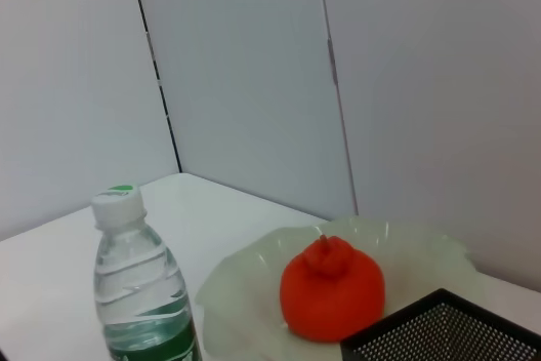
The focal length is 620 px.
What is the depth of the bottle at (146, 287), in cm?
40.2
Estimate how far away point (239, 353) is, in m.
0.45
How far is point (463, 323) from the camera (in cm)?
33.5
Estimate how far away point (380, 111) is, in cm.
60.6
